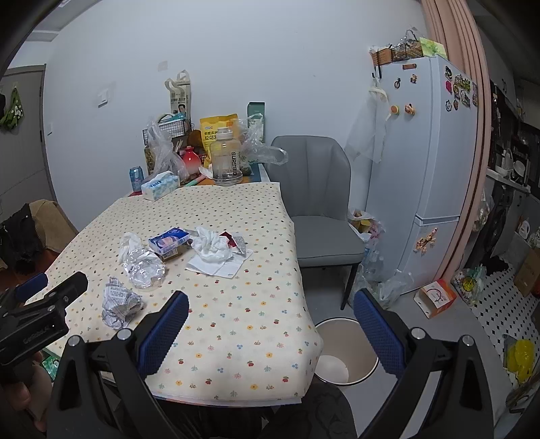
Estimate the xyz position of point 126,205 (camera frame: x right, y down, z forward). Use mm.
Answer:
(-567, -103, 672)

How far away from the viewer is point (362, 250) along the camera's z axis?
90.5cm

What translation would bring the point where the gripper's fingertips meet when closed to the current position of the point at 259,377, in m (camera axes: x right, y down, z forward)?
(-0.014, 0.133, 0.069)

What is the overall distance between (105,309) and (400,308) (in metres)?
1.415

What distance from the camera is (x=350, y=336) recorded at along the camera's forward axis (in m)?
0.599

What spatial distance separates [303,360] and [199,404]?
138 mm

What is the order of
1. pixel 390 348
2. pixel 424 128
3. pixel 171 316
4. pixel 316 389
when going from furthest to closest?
pixel 424 128, pixel 316 389, pixel 171 316, pixel 390 348

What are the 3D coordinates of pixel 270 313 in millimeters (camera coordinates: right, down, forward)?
(1, 117, 283)

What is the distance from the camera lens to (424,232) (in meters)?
0.885

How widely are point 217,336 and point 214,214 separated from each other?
380mm

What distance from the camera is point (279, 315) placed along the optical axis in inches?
11.01

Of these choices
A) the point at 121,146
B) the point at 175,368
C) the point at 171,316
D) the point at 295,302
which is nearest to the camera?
the point at 171,316

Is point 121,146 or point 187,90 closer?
point 187,90

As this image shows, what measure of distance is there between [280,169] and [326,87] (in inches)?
23.69

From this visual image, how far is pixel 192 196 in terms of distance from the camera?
694 mm

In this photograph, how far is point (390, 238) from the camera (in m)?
1.124

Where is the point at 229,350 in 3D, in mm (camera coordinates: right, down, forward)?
(-51, 151, 230)

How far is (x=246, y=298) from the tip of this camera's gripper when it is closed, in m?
0.195

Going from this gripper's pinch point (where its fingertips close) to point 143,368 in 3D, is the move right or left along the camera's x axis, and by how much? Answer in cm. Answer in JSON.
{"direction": "left", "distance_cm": 5.0}

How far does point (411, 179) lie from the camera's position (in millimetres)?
873

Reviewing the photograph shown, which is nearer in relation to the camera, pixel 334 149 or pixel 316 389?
pixel 316 389

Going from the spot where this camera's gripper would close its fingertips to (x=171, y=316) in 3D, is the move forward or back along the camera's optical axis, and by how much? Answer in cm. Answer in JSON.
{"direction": "back", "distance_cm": 4.4}

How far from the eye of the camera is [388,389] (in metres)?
0.649

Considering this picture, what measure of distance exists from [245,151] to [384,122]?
800 millimetres

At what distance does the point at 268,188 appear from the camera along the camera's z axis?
2.428 feet

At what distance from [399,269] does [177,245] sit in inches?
46.07

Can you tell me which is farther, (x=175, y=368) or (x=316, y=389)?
(x=316, y=389)
